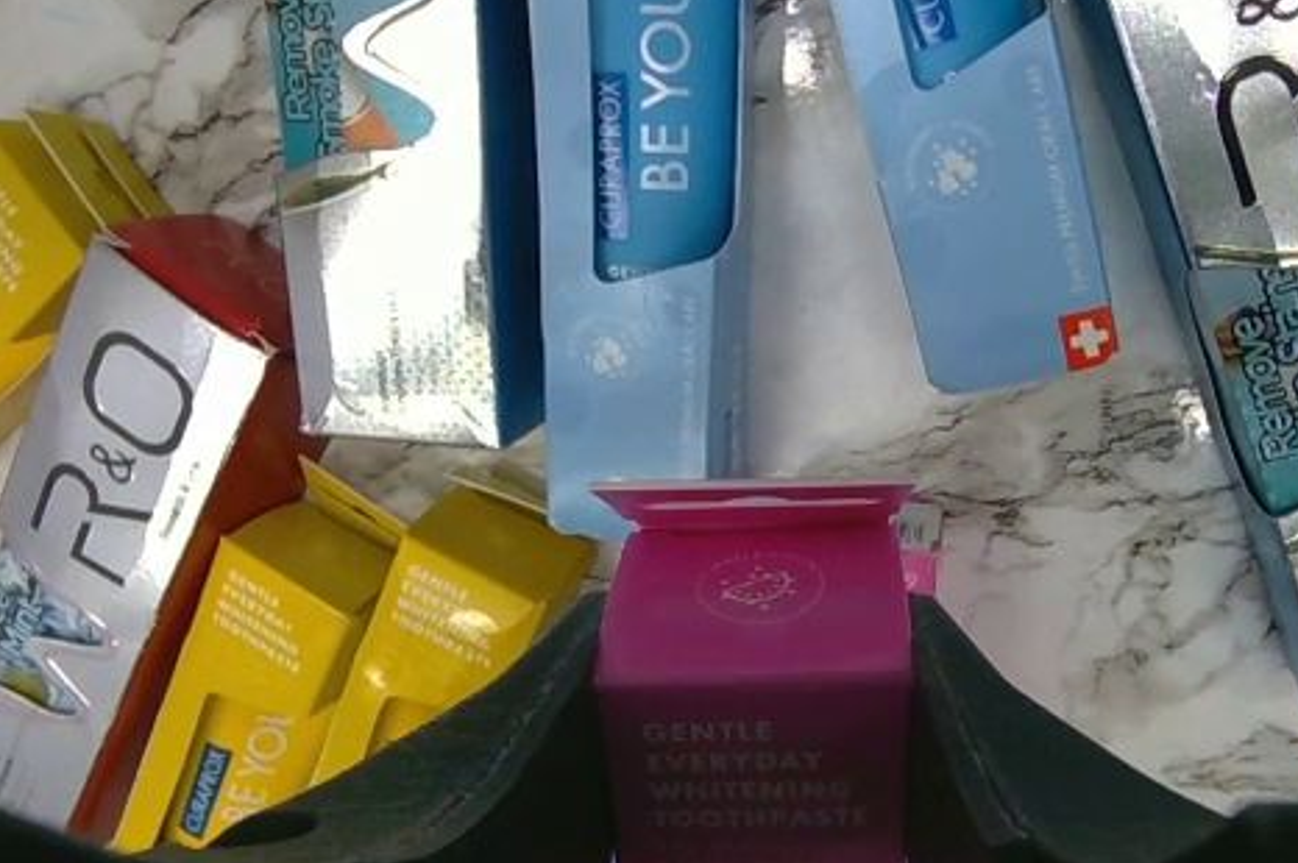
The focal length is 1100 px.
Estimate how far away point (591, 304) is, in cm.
22.0
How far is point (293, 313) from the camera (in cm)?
22.4
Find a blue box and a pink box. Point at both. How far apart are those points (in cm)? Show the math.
Blue box: at (981, 176), depth ≈ 19.7 cm
Pink box: at (753, 672), depth ≈ 11.8 cm
Offset across the image ≈ 8.4 cm
Depth offset = 19.7 - 11.8 = 7.9 cm
Distance = sqrt(offset across the image^2 + depth offset^2) = sqrt(8.4^2 + 7.9^2) = 11.5 cm
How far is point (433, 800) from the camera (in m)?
0.08
